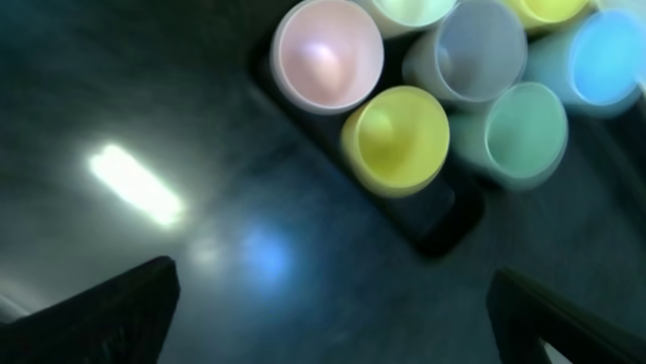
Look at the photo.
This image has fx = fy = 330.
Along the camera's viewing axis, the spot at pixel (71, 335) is six centimetres out.
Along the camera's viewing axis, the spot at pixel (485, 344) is thirty-nine centimetres out.
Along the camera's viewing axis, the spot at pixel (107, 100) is twenty-nine centimetres out.
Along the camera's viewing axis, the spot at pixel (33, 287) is twenty-nine centimetres out.
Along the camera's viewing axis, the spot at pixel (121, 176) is thirty centimetres out.
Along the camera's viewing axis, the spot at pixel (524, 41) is twenty-five centimetres out.
